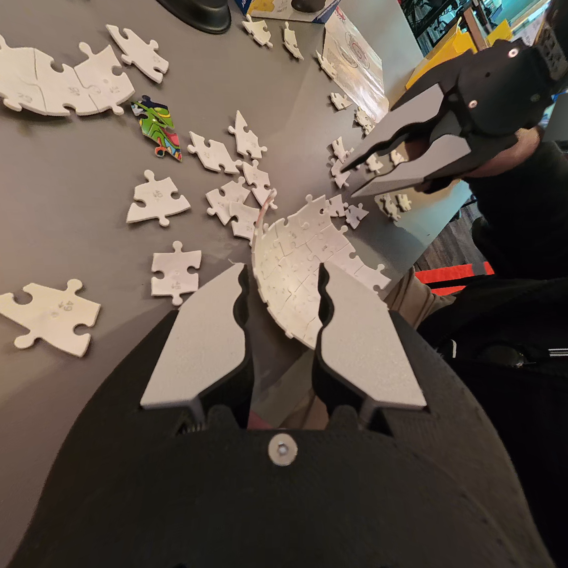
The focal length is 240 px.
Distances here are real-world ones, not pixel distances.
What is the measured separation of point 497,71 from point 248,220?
0.771ft

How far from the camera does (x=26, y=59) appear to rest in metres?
0.126

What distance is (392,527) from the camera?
0.129ft

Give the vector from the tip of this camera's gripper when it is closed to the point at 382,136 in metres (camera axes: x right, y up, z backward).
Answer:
(0.092, 0.128, -0.080)

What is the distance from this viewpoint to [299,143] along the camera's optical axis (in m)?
0.253

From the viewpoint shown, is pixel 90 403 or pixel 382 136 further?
pixel 382 136

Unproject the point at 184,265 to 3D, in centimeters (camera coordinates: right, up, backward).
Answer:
(-6.3, 1.2, -15.0)

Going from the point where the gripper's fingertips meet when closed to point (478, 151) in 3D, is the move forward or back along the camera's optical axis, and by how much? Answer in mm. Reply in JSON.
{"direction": "forward", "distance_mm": 62}

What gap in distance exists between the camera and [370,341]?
0.258 ft

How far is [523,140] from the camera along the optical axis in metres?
0.236

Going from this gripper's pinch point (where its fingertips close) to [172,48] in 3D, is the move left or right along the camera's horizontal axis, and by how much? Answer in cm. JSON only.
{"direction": "left", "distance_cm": 8.8}

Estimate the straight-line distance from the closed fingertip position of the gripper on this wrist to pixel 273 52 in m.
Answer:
0.278

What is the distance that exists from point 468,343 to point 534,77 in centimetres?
24.3

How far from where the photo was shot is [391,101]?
0.451 metres

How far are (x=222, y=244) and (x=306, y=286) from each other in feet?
0.234

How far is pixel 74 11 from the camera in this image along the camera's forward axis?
15.1 cm

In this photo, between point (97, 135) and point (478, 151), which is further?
point (478, 151)

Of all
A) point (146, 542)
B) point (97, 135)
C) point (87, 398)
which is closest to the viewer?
point (146, 542)

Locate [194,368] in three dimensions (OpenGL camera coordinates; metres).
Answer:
(-0.026, -0.025, -0.070)

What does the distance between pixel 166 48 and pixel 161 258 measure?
0.568ft

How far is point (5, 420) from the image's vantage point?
9.6 centimetres

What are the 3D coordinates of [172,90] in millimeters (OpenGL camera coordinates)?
(-84, 146, -179)

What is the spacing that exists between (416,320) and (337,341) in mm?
327

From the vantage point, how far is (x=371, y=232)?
29.2 cm

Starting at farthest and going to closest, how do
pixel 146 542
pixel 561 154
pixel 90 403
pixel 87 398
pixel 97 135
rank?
pixel 561 154 > pixel 97 135 > pixel 87 398 > pixel 90 403 > pixel 146 542

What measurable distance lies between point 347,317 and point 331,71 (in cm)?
39.3

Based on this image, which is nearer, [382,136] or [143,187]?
[143,187]
